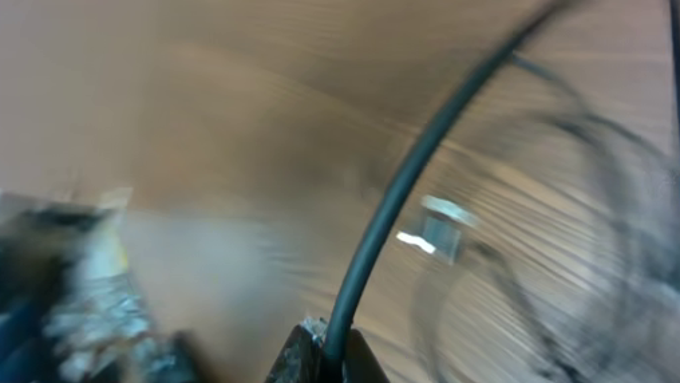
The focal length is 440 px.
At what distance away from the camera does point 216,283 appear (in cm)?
56.8

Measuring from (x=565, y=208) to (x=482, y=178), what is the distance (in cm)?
6.4

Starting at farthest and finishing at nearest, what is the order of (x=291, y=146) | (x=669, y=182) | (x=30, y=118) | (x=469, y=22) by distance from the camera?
(x=30, y=118) → (x=291, y=146) → (x=469, y=22) → (x=669, y=182)

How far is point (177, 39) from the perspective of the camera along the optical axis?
823mm

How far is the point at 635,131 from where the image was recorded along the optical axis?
265mm

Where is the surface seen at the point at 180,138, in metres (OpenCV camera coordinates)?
(-0.270, -0.089, 0.730)

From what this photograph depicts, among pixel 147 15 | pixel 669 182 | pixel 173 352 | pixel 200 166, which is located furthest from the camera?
pixel 147 15

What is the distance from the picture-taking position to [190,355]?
57.7 centimetres

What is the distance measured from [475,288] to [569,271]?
66mm

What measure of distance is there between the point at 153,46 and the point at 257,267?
0.536 m

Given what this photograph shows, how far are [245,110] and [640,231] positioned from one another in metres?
0.479

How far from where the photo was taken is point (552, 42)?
12.29 inches

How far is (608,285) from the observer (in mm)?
261

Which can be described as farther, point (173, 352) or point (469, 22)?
point (173, 352)

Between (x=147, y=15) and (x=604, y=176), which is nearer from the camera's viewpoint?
(x=604, y=176)

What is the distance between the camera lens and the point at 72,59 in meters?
0.745

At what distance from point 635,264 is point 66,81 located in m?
0.852

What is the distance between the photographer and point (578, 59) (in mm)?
296

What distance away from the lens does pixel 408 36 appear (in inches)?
16.16

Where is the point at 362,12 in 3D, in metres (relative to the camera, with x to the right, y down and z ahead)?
(0.024, -0.191, 0.464)

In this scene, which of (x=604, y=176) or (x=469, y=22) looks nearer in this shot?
(x=604, y=176)

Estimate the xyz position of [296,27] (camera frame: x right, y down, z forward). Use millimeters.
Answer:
(-55, -207, 546)

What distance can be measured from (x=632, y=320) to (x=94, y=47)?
854 mm
